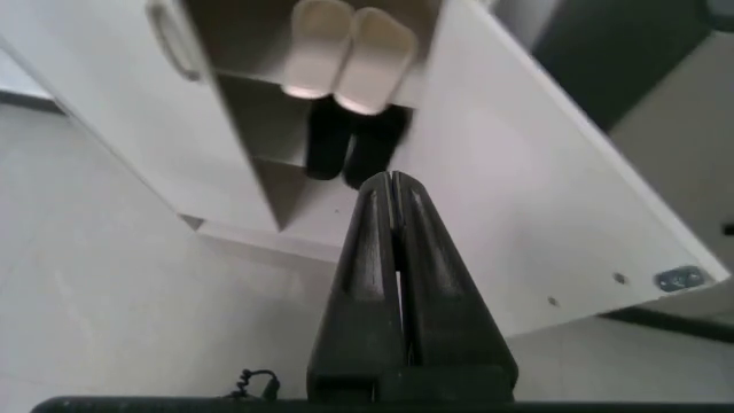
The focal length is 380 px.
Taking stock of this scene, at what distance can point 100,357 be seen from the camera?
94.2cm

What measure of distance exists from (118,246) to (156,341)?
30.7 cm

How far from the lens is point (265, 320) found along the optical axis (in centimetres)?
96.4

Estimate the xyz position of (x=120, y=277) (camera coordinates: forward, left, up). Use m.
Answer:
(1.023, 0.668, -0.197)

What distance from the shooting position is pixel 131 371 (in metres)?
0.928

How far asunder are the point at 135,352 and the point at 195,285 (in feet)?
0.694

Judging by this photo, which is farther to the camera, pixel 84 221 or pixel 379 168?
pixel 84 221

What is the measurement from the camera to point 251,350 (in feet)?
3.084

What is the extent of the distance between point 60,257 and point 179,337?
445mm

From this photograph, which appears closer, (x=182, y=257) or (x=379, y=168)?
(x=379, y=168)

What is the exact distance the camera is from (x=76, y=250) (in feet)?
3.489

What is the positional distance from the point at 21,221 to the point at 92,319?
0.421 metres

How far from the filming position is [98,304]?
0.994 m

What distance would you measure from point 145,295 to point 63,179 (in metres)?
0.501

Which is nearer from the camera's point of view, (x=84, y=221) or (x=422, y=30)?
(x=422, y=30)

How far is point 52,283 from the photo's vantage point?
40.32 inches

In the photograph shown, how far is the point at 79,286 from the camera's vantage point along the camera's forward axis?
1.017 metres

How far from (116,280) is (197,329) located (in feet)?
0.918

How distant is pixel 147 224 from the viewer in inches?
42.83

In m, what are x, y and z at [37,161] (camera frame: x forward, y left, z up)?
(1.186, 1.041, 0.140)

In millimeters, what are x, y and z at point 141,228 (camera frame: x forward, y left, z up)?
(1084, 646, -68)
